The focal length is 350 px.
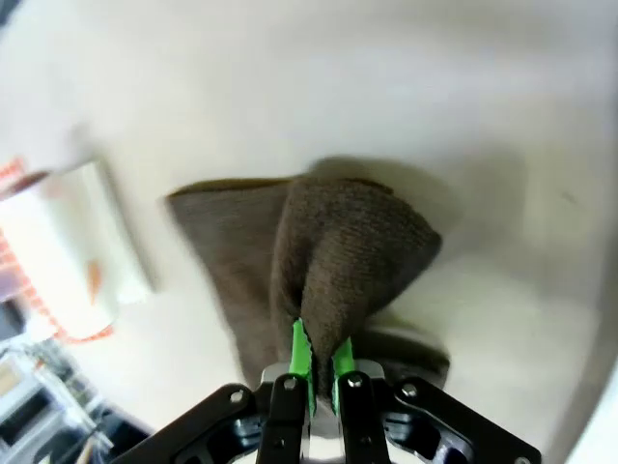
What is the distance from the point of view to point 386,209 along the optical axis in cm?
11.5

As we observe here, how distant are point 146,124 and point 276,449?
0.569 ft

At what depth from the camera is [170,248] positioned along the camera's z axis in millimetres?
217

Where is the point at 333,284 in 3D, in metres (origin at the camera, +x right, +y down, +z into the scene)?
(0.009, 0.016, 0.123)

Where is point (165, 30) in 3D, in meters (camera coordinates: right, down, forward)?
(-0.070, -0.102, 0.141)

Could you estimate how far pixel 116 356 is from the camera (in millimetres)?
389

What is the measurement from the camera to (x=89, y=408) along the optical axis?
1.709 m

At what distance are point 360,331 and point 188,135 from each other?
0.431ft

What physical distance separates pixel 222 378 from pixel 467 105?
0.862ft

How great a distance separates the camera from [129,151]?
19.1 cm

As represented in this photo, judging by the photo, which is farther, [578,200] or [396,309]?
[396,309]

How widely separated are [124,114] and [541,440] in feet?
1.044

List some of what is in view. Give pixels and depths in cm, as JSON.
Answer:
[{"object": "cloth", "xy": [338, 255], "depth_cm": 12.2}]

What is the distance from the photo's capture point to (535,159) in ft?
0.342

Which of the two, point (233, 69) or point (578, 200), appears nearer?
point (578, 200)

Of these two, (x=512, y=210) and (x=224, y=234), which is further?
(x=224, y=234)

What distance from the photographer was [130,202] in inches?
8.43

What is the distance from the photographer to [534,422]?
5.98 inches
